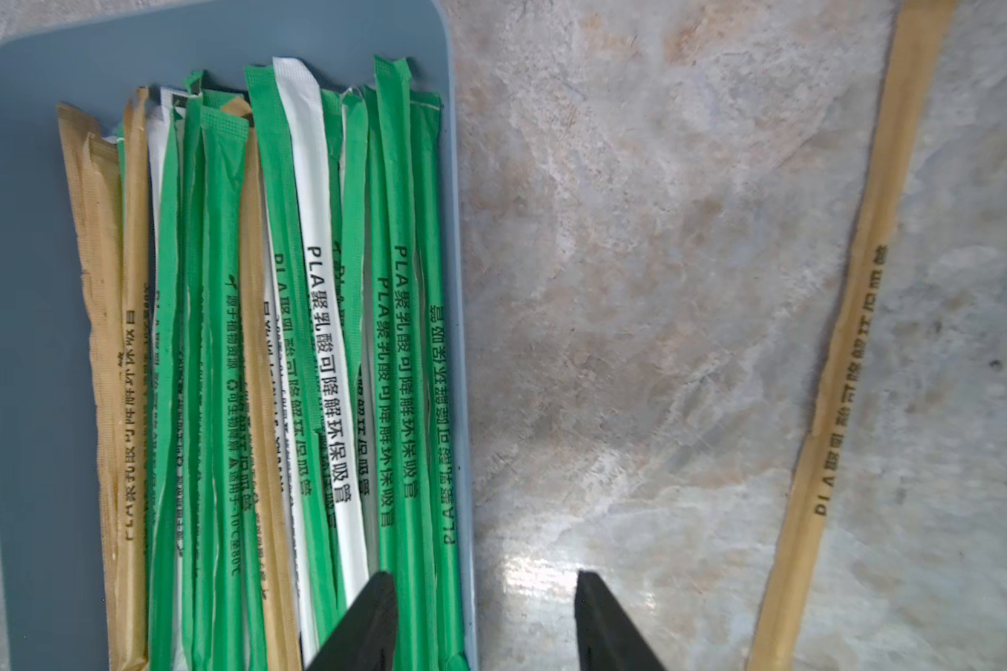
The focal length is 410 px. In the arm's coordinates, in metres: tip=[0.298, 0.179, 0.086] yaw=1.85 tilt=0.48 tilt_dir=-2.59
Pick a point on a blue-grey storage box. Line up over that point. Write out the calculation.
Blue-grey storage box: pixel (84, 64)
Spot straight below the gripper: (528, 495)
Offset right in the picture ≈ -0.173 m
Offset up in the picture ≈ 0.159 m
Picture right, in the arm's axes = (cos(yaw), sin(yaw)) = (cos(1.85), sin(1.85)) = (-0.276, 0.961)
Picture up, in the arm's axes = (-sin(yaw), cos(yaw)) = (-0.961, -0.276)
Move = offset right · picture right + offset up · picture up = -0.173 · (-0.276, 0.961) + 0.159 · (-0.961, -0.276) = (-0.105, -0.210) m
Target = tip + move = (0.298, 0.179) + (-0.105, -0.210) = (0.193, -0.031) m
Distance to move = √((-0.105)² + (-0.210)²) = 0.235 m
Lined up already (within 0.02 m)? 0.235 ≥ 0.02, so no
